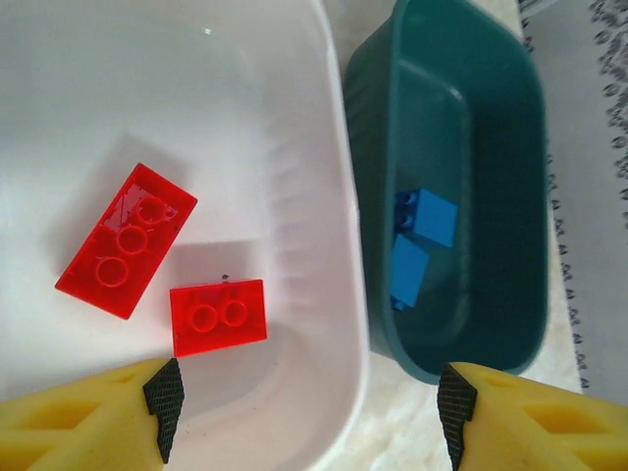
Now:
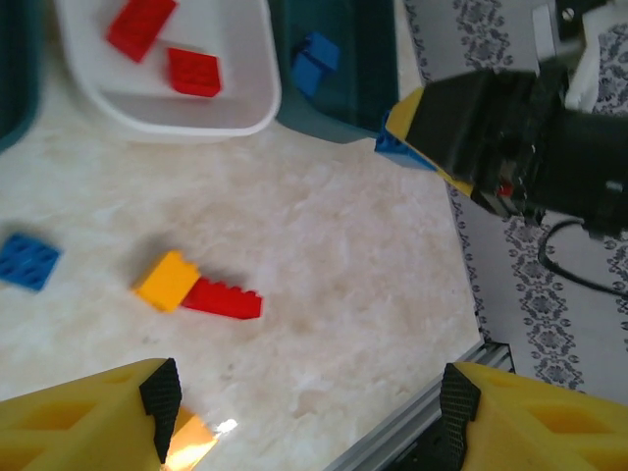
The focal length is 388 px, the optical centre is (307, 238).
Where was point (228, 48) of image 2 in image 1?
[280, 235]
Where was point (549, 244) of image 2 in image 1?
out of view
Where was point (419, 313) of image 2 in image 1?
out of view
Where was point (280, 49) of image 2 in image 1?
[372, 269]
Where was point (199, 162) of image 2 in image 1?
[220, 450]
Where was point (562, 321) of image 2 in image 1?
out of view
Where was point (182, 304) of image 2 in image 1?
out of view
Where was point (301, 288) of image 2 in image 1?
out of view
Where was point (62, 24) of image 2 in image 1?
out of view
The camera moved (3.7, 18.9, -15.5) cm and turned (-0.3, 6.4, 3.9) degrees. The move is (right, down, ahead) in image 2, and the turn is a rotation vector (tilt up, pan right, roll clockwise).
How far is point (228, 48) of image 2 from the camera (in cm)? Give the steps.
Match in image 1: (280, 235)
Lens distortion: small
With the camera's turn undone = (280, 235) rotated by (0.3, -6.4, -3.9) degrees = (236, 236)
Parallax in y = 236 - 48 = 188 px
Pixels from centre = 236 - 238 = -2 px
Depth = (focal length * move down - pixels from centre * move ahead) / parallax = (388 * 18.9 - (-2) * (-15.5)) / 188 = (7333.2 - 31) / 188 = 7302.2 / 188 = 38.8 cm
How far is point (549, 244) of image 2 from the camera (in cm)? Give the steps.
Match in image 1: out of view, so can't triangulate
Depth by eye ~ 59.2 cm
